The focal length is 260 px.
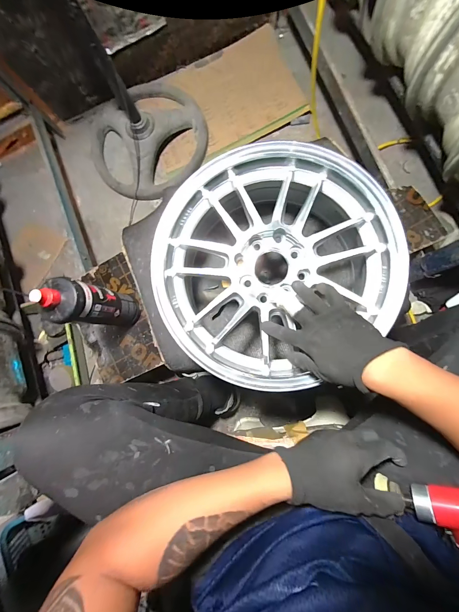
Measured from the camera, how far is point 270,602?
269mm

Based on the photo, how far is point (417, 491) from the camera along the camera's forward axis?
12.15 inches

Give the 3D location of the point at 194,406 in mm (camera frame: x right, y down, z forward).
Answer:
(-76, 218, 555)

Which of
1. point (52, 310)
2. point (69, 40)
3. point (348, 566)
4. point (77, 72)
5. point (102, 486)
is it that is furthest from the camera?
point (77, 72)

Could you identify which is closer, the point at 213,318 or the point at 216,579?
the point at 216,579

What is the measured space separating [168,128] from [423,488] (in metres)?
1.077

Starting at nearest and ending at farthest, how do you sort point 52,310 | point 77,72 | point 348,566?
1. point 348,566
2. point 52,310
3. point 77,72

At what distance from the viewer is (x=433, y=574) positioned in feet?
0.876

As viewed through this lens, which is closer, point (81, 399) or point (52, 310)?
point (81, 399)

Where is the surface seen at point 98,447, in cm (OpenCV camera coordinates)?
(-16.8, 18.2, 32.7)

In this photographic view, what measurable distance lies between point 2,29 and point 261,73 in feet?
2.472

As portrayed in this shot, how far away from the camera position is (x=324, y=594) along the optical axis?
0.250 meters

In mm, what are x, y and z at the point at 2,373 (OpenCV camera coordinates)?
(-491, 147, 555)

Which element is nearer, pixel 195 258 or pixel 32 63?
pixel 195 258

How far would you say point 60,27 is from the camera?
72.2cm

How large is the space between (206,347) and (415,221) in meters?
0.558

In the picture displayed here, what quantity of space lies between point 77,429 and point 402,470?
0.430m

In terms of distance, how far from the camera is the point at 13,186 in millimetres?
955

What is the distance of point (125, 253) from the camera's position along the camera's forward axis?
67.8cm

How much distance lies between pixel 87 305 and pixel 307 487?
17.24 inches

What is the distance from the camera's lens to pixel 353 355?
303mm

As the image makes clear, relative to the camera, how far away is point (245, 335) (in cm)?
61.1

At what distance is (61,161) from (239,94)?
70.7cm
